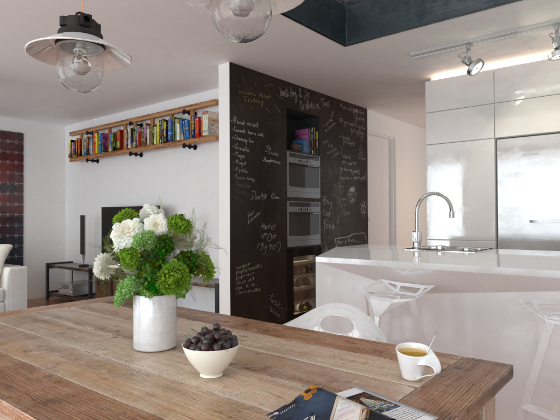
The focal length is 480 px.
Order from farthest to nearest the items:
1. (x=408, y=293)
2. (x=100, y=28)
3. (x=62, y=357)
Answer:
(x=408, y=293)
(x=100, y=28)
(x=62, y=357)

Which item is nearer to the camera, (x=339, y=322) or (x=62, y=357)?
(x=62, y=357)

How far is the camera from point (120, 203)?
20.7 feet

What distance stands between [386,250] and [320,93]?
8.48 feet

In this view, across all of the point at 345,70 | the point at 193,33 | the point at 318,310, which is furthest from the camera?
the point at 345,70

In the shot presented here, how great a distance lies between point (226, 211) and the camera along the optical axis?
4298mm

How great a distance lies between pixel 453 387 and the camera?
113cm

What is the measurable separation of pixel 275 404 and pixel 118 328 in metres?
0.92

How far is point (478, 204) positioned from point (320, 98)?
80.7 inches

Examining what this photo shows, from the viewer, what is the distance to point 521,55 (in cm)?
415

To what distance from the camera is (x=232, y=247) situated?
428cm

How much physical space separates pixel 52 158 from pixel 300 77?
4.23 meters

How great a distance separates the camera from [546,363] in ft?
7.81

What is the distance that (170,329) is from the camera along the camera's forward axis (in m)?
1.47

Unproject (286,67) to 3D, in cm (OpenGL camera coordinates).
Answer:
(6, 131, -445)

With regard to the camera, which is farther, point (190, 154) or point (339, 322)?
point (190, 154)

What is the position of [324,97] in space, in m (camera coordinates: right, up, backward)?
(0.49, 1.26, -5.43)

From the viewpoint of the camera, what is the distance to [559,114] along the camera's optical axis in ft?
13.1

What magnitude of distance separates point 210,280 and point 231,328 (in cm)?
327

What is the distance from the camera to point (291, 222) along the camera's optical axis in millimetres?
4923

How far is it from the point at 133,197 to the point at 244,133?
7.69 ft

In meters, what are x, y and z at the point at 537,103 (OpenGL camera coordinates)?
(2.18, 0.90, -4.09)

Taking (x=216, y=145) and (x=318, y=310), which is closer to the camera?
(x=318, y=310)
